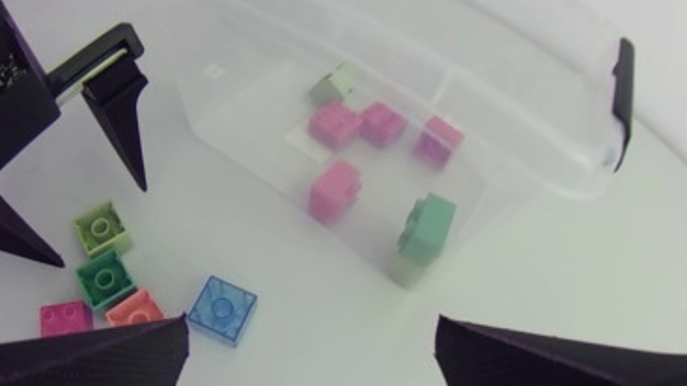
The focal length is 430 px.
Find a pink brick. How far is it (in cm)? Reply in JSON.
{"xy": [336, 187], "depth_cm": 26.2}
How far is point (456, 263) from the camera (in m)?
0.305
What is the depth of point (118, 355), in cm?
6.6
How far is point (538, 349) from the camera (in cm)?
6.4
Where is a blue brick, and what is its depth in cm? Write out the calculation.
Location: (219, 316)
Edge pixels: (198, 299), (247, 322)
Size in pixels = sqrt((247 - 198)^2 + (322 - 299)^2) = 54 px
Real size: about 3.2 cm
Depth = focal length * real size / size in pixels = 430 * 3.2 / 54 = 25.5 cm
